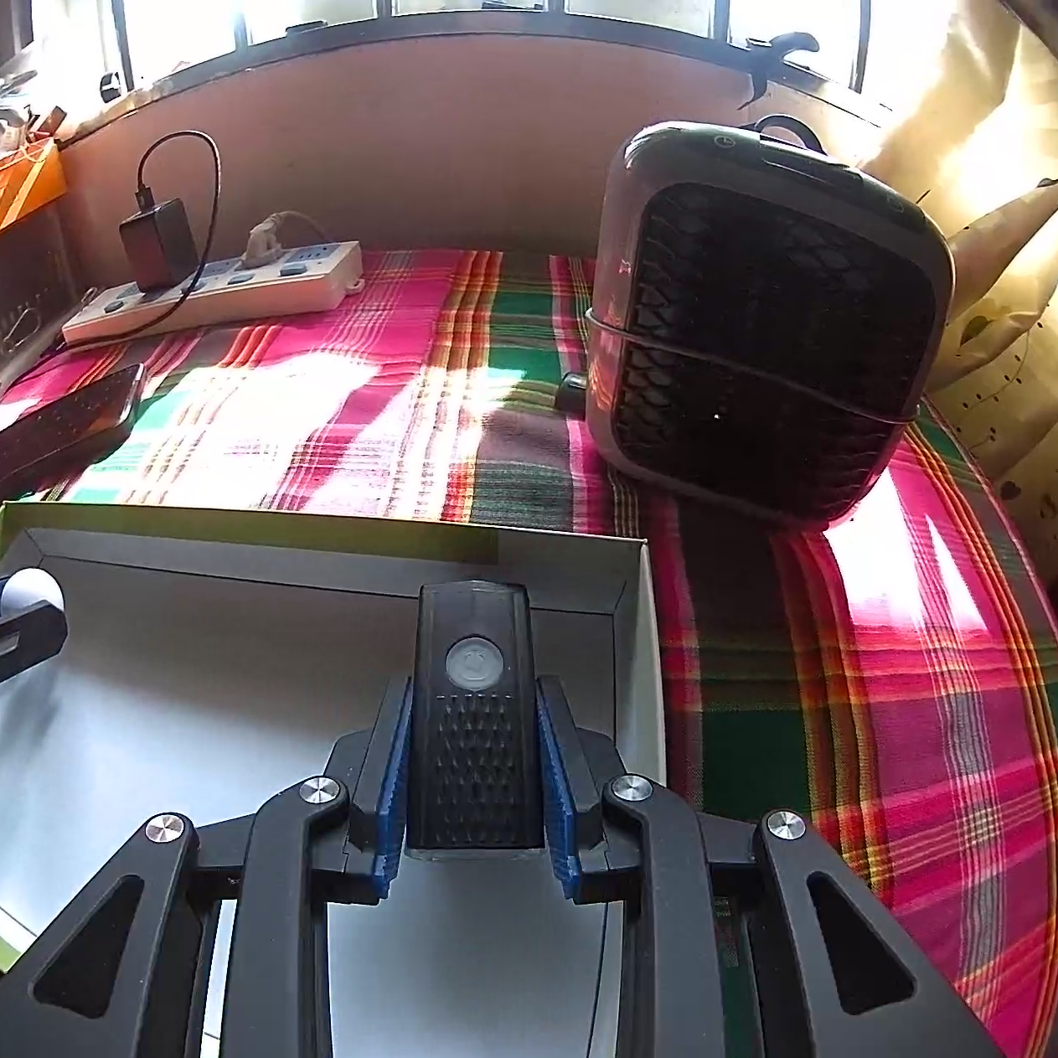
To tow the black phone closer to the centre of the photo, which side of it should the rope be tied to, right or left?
right
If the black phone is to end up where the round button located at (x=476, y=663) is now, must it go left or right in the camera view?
right
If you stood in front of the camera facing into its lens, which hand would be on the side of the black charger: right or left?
right
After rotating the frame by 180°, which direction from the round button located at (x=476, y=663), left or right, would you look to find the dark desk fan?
left
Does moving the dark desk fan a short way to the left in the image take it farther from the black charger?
no
